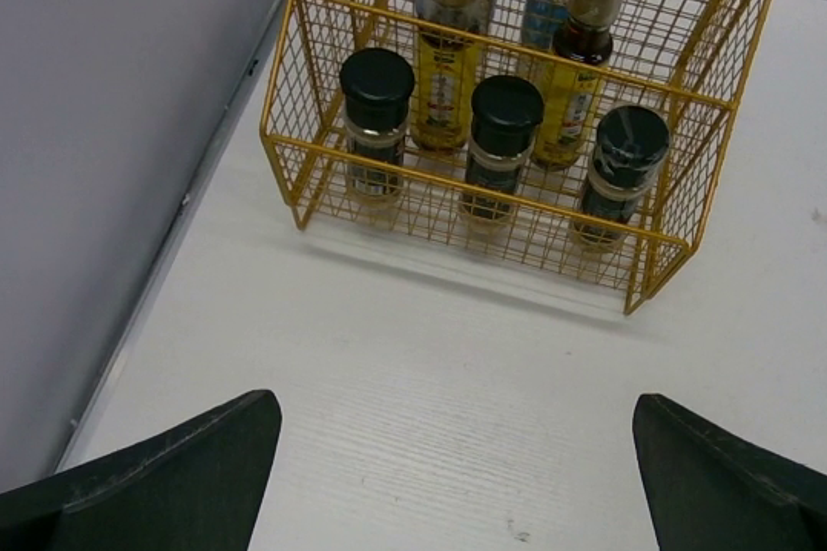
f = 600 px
[request] how much further does the gripper need to advance to be level with the slim yellow bottle at <445, 57>
Use millimetres. No need to be exact.
[reply] Around 260 millimeters to go.
[request] I need to line up with the dark jar at <378, 80>. How far sideways? Use millimetres. No need to be exact.
[reply] 49 millimeters to the left, roughly.
[request] The gripper needs to line up with the slim yellow bottle at <445, 57>; what side-to-side move does that take? Use millimetres. No need to be exact.
[reply] Best guess: 15 millimeters to the left.
[request] How much further along its pointing direction must the tool tip go to reach the level of the dark jar at <378, 80>? Use millimetres. No need to be exact.
[reply] 225 millimeters ahead.
